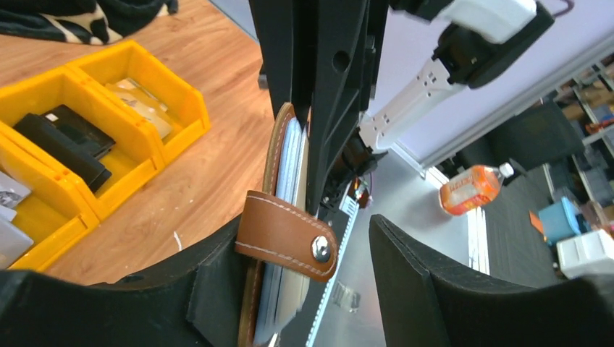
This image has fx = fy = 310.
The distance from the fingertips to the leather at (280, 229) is 1.6 inches.
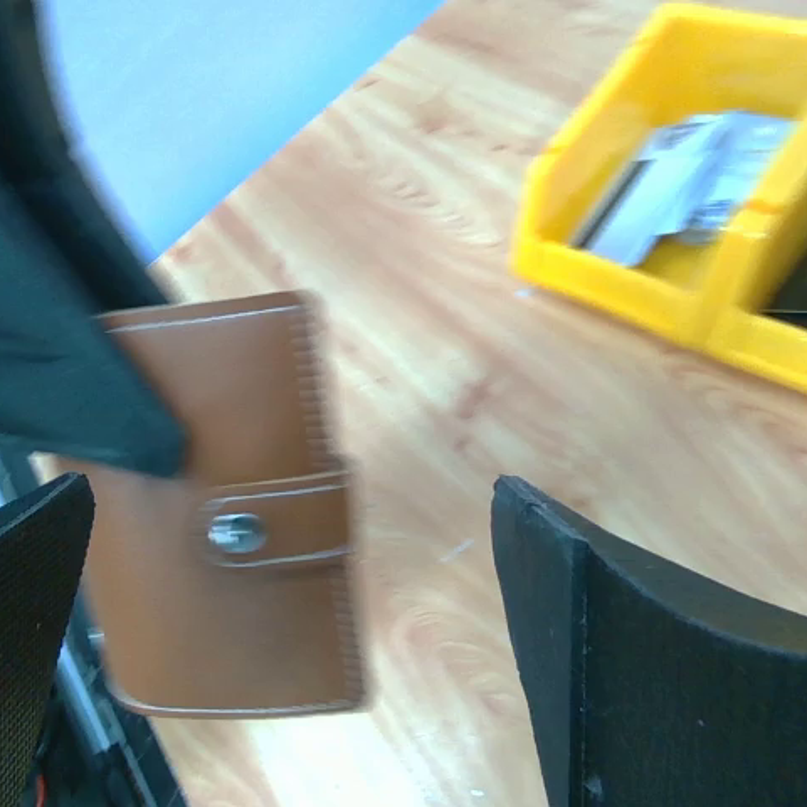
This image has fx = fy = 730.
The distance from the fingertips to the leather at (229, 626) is 1.8 inches.
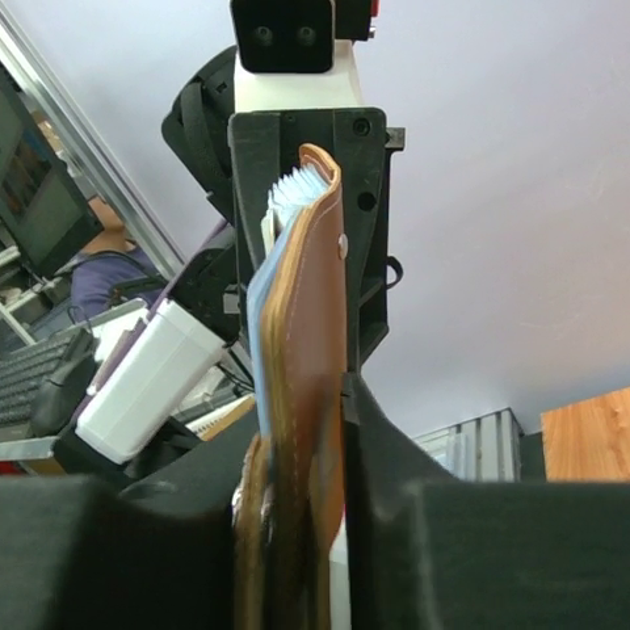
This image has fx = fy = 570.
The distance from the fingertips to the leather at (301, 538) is 2.1 inches.
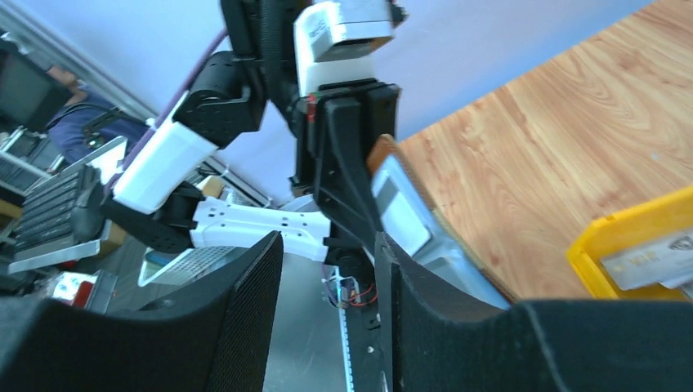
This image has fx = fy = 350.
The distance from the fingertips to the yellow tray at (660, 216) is 16.4 inches.
